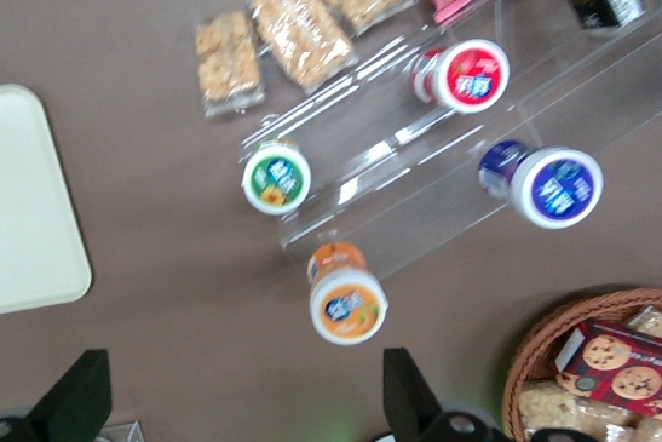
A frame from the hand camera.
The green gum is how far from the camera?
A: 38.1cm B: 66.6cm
A: 38.1cm
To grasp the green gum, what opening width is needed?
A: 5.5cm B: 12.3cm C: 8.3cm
A: 5.5cm
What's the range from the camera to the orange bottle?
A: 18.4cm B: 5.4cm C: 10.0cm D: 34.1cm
D: 34.1cm
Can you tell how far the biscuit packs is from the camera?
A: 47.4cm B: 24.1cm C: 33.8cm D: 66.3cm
A: 47.4cm
